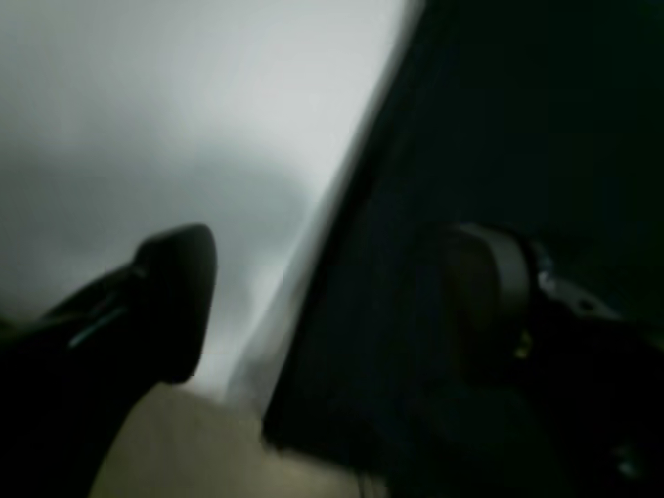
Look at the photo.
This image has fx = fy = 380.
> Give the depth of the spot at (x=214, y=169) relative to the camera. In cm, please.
17.8cm
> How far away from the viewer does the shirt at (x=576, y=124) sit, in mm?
205mm
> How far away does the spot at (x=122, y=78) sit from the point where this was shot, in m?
0.169m
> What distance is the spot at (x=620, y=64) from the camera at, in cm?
20.4cm
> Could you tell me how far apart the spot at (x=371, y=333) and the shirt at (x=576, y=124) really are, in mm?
160mm
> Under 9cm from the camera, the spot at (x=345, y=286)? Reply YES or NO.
NO
